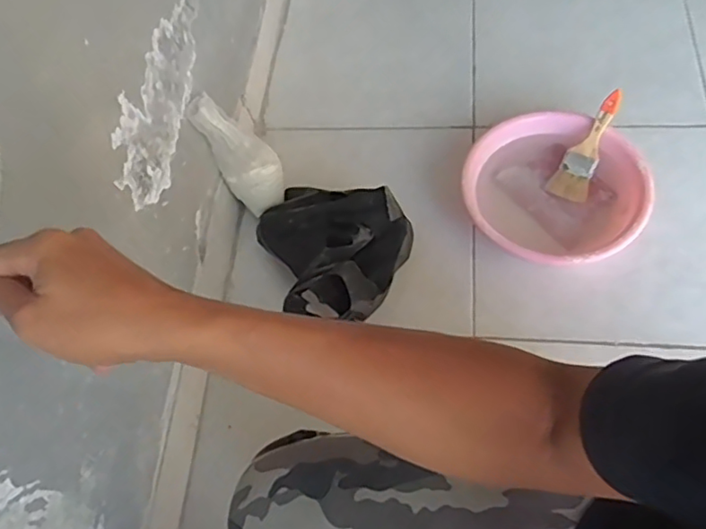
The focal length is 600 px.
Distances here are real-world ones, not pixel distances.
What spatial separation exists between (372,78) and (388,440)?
959mm

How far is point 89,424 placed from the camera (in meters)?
0.61

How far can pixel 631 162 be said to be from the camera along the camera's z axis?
93.1 cm

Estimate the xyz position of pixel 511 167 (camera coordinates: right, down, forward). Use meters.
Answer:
(0.261, -0.160, 0.989)

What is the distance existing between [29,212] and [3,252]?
0.18m

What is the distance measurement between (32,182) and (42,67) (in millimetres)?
103

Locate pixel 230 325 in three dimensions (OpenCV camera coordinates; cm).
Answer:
(-6.9, 3.5, 34.0)

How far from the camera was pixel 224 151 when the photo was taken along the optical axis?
35.95 inches

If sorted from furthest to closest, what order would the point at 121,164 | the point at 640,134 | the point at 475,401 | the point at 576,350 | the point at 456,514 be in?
the point at 640,134, the point at 576,350, the point at 121,164, the point at 456,514, the point at 475,401

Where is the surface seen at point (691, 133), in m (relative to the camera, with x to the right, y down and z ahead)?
(0.571, -0.222, 1.016)

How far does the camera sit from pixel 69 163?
57.1cm

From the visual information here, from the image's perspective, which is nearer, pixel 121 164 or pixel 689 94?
pixel 121 164

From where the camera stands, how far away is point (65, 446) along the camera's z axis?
0.57 meters

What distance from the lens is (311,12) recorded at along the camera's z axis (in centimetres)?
130.3

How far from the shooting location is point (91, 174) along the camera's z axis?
613 mm

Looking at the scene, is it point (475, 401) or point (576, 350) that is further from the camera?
point (576, 350)

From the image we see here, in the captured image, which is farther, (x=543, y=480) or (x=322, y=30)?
(x=322, y=30)

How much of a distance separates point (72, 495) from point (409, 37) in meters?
1.02

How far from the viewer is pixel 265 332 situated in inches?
13.56

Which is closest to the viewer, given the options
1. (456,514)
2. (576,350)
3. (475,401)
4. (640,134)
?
(475,401)

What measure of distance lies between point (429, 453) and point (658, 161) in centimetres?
80.7

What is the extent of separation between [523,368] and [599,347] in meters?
0.56

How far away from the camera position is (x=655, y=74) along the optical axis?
3.652 ft
